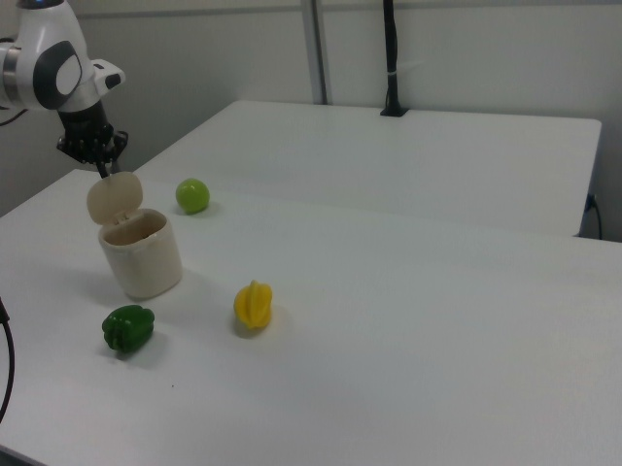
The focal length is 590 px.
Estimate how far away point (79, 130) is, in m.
1.030
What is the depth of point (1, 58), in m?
0.847
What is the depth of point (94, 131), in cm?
104.2
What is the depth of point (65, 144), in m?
1.089
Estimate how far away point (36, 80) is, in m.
0.846
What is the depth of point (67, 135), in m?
1.068
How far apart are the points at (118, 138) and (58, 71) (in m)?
0.233
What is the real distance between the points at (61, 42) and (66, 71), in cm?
4.8
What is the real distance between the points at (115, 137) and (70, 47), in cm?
21.5
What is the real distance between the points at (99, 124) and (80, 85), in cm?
9.1
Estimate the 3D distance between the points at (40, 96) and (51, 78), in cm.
3.1
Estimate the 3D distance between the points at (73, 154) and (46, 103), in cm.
23.7
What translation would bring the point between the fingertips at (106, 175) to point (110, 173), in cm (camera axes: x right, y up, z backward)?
1.2, 0.3, 1.2
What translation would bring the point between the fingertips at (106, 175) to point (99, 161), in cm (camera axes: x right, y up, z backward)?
-0.2, 2.3, 3.1
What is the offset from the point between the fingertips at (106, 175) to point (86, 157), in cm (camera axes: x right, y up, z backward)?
-2.3, 2.9, 4.6
